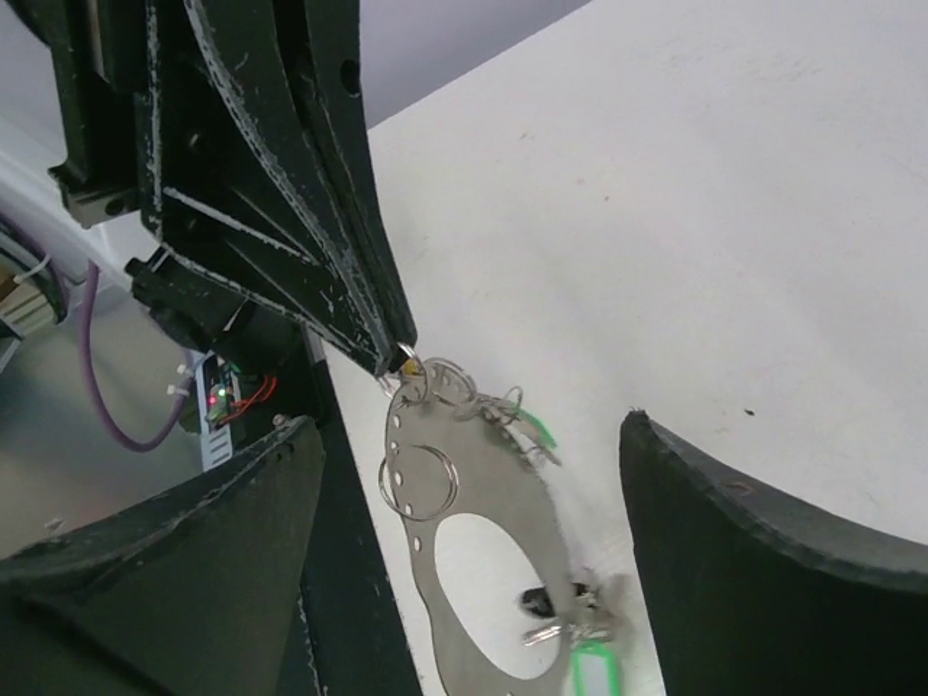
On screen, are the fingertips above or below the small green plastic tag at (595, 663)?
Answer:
above
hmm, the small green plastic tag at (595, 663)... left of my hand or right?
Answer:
right
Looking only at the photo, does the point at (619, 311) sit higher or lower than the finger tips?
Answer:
higher
